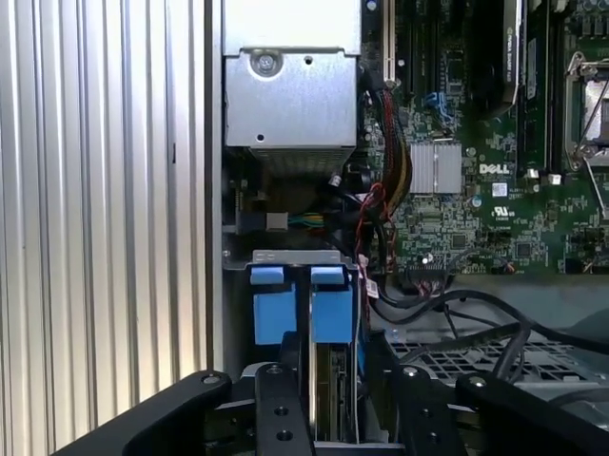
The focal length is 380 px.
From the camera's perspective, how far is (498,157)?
325 mm

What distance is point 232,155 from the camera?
197 millimetres

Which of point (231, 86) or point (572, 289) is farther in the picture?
point (572, 289)

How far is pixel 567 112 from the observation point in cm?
32.2

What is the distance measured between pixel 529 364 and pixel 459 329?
0.219 feet

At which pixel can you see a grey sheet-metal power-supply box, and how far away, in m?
(290, 94), 0.180 m

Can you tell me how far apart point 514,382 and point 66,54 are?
0.449 meters

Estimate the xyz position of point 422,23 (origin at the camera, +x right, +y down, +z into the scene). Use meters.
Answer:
(0.102, -0.179, 0.319)

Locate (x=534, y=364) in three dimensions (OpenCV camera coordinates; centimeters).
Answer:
(17.3, 9.9, 27.9)

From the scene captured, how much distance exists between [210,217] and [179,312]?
0.202 metres

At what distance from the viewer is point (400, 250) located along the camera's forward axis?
1.069 ft

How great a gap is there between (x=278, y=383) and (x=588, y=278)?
0.354 metres

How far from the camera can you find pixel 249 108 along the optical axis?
0.588 feet

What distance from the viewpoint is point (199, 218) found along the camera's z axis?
34.8 cm

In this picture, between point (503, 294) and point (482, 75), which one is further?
point (503, 294)

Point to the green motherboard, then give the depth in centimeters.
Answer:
[496, 218], 32.7 centimeters

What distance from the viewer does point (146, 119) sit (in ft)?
1.123

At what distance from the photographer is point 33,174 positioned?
338mm

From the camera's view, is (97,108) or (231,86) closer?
(231,86)
